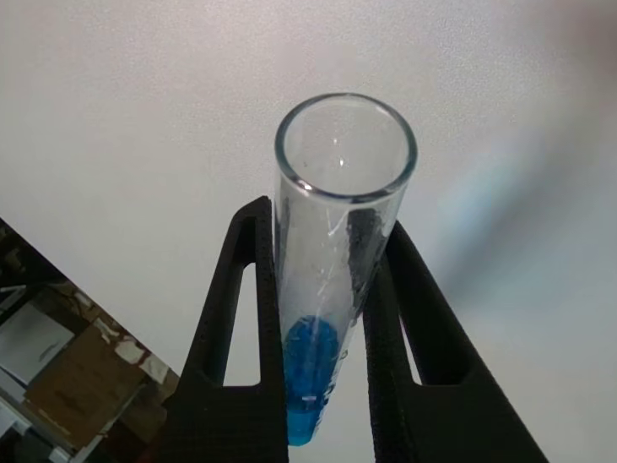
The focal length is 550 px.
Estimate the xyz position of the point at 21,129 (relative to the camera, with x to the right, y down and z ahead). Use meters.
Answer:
(-0.174, -0.062, 0.318)

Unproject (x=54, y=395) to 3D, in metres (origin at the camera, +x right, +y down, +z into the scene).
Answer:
(-1.074, 0.694, 2.212)

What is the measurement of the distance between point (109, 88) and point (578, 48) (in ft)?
0.651

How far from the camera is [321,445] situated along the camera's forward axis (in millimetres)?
387

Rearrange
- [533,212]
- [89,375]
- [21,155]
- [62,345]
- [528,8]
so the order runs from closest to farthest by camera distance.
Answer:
[528,8], [533,212], [21,155], [89,375], [62,345]

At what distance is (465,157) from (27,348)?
9.033 feet

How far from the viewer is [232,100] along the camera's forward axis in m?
0.224

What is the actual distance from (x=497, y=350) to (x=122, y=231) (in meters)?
0.224

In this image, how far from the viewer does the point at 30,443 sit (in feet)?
9.084

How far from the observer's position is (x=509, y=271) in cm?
21.1

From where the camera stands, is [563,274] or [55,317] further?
[55,317]

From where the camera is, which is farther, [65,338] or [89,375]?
[65,338]

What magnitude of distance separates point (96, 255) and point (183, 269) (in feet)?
0.284

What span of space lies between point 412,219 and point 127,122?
0.147m

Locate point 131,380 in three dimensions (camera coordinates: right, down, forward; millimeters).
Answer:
(-807, 676, 2409)

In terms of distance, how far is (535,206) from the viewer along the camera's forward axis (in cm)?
18.9

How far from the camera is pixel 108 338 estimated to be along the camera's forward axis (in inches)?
90.58

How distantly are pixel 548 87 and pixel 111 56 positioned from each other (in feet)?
0.592

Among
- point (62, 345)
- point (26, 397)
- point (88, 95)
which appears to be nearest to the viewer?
point (88, 95)

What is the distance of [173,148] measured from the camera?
26.1 cm

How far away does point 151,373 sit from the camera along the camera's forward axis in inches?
91.08

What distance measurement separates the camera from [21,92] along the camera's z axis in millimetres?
294

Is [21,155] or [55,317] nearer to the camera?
[21,155]
